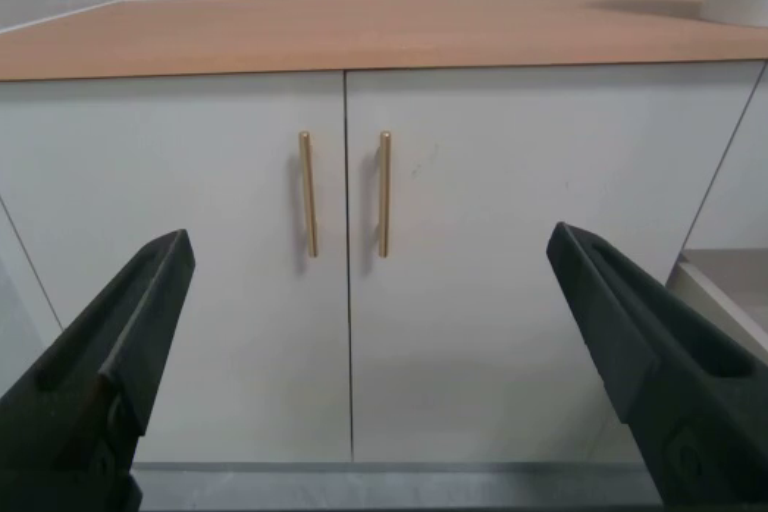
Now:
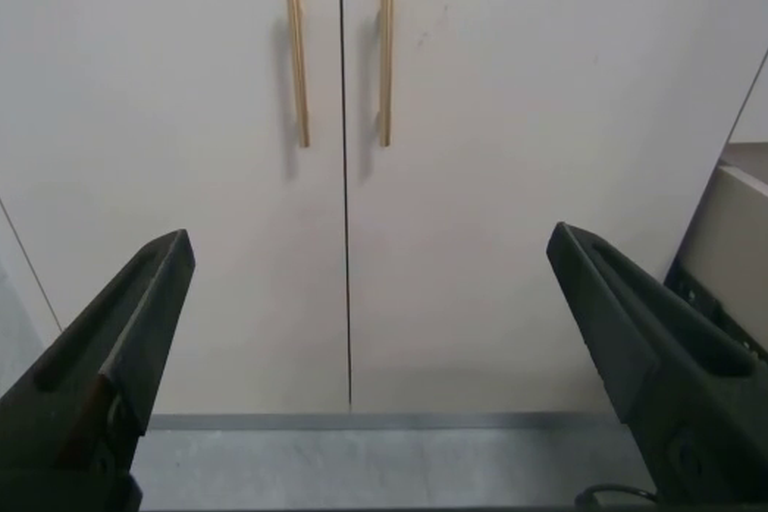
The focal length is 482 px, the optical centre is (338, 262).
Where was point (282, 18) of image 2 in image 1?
[294, 153]
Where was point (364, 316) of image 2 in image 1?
[365, 382]
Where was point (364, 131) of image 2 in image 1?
[366, 238]
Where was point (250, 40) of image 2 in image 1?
[266, 169]
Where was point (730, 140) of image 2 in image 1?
[688, 245]
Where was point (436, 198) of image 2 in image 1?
[429, 290]
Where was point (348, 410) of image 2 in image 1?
[349, 458]
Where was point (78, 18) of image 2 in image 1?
[118, 152]
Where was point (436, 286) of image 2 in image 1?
[430, 359]
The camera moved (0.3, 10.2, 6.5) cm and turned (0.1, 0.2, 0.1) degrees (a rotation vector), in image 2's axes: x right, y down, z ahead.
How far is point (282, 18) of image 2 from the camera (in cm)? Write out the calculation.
Match in image 1: (294, 153)
Lens distortion: small
Corrected for the turn = (294, 153) rotated by (-0.1, -0.2, -0.1) degrees = (292, 154)
Parallax in y = 154 - 18 = 136 px
Pixels from centre = 154 - 262 = -108 px
Depth = (focal length * move down - pixels from centre * move ahead) / parallax = (482 * 10.2 - (-108) * 6.5) / 136 = (4916.4 - (-702)) / 136 = 5618.4 / 136 = 41.3 cm
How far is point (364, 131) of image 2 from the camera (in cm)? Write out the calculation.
Match in image 1: (366, 238)
Lens distortion: small
Corrected for the turn = (366, 238) rotated by (-0.1, -0.2, -0.1) degrees = (364, 239)
Parallax in y = 239 - 131 = 108 px
Pixels from centre = 239 - 262 = -23 px
Depth = (focal length * move down - pixels from centre * move ahead) / parallax = (482 * 10.2 - (-23) * 6.5) / 108 = (4916.4 - (-149.5)) / 108 = 5065.9 / 108 = 46.9 cm
